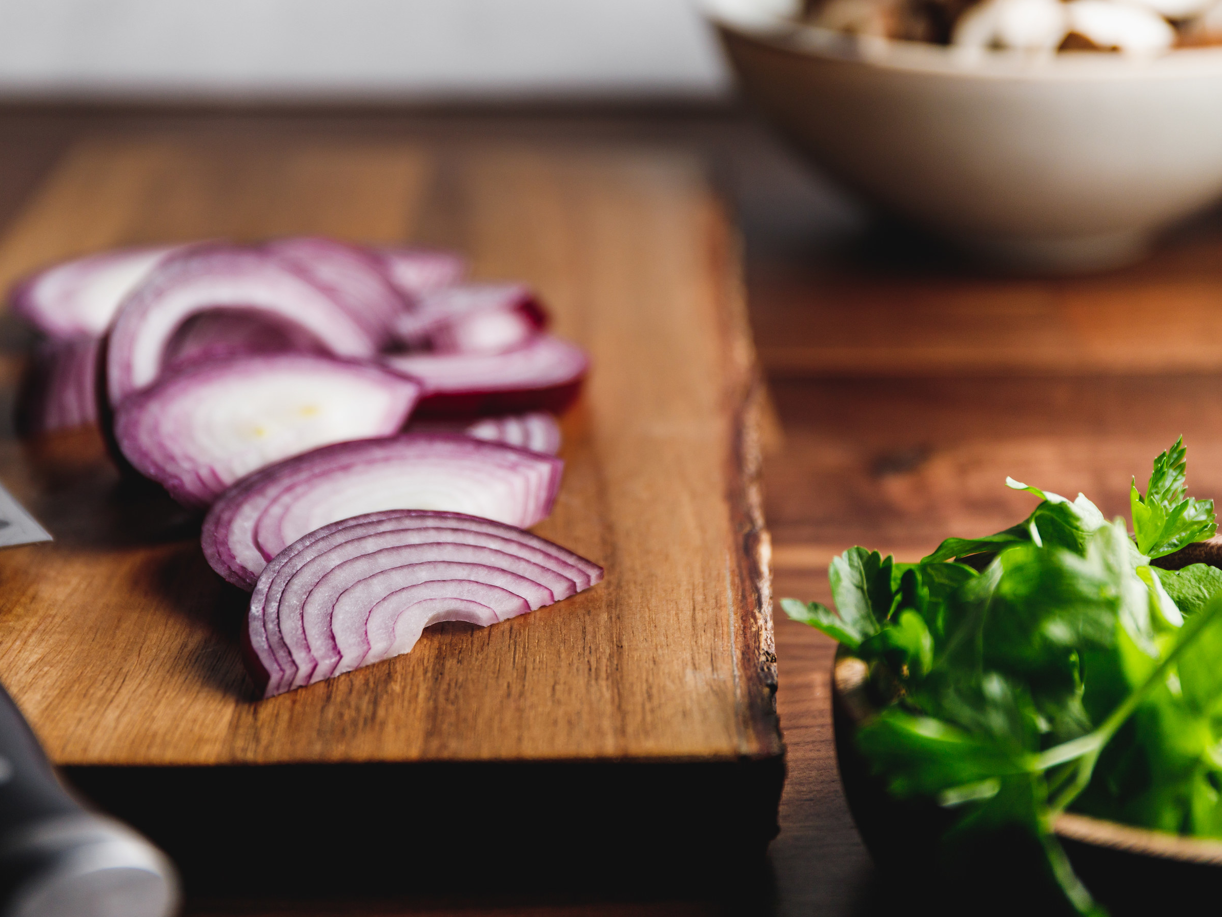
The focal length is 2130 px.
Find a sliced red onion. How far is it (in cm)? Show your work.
Location: (372, 488)
Opposite edges: (203, 522), (560, 460)
Size in pixels = √((560 - 203)² + (522 - 460)²) = 362 px
Actual size ≈ 7.2 cm
Depth = focal length · actual size / size in pixels = 2130 · 7.2 / 362 = 42.4 cm
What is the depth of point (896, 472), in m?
0.50
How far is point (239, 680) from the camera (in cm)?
38.6
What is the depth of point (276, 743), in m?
0.37
